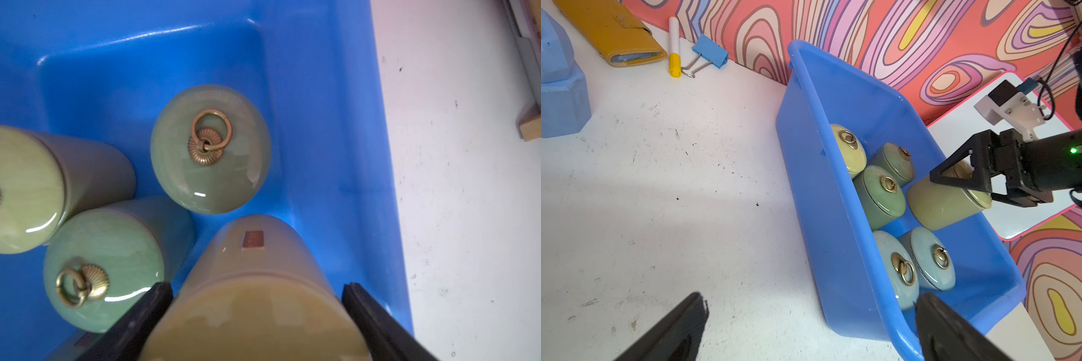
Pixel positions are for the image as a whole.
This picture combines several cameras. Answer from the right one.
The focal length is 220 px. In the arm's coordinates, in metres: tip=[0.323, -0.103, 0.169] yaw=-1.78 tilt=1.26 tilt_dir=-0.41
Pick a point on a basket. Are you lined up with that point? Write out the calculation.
Basket: at (835, 260)
Spot straight below the gripper: (716, 351)
Offset right in the picture ≈ 0.085 m
Offset up in the picture ≈ 0.071 m
Picture right, in the arm's axes = (cos(yaw), sin(yaw)) = (cos(-1.78), sin(-1.78)) = (-0.208, -0.978)
Picture up, in the arm's axes = (-sin(yaw), cos(yaw)) = (0.978, -0.208)
Move = offset right · picture right + offset up · picture up = 0.085 · (-0.208, -0.978) + 0.071 · (0.978, -0.208) = (0.052, -0.098) m
Target = tip + move = (0.323, -0.103) + (0.052, -0.098) = (0.375, -0.201) m
Distance to move = √(0.052² + (-0.098)²) = 0.111 m
Lined up (within 0.02 m)? 0.111 ≥ 0.02, so no
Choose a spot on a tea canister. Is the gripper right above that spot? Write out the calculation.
Tea canister: at (938, 204)
Spot straight below the gripper: (716, 351)
Offset right in the picture ≈ 0.260 m
Offset up in the picture ≈ 0.177 m
Picture right, in the arm's axes = (cos(yaw), sin(yaw)) = (cos(-1.78), sin(-1.78)) = (-0.208, -0.978)
Picture up, in the arm's axes = (-sin(yaw), cos(yaw)) = (0.978, -0.208)
Move = offset right · picture right + offset up · picture up = 0.260 · (-0.208, -0.978) + 0.177 · (0.978, -0.208) = (0.119, -0.291) m
Target = tip + move = (0.323, -0.103) + (0.119, -0.291) = (0.442, -0.394) m
Distance to move = √(0.119² + (-0.291)²) = 0.314 m
Lined up (within 0.02 m)? 0.314 ≥ 0.02, so no
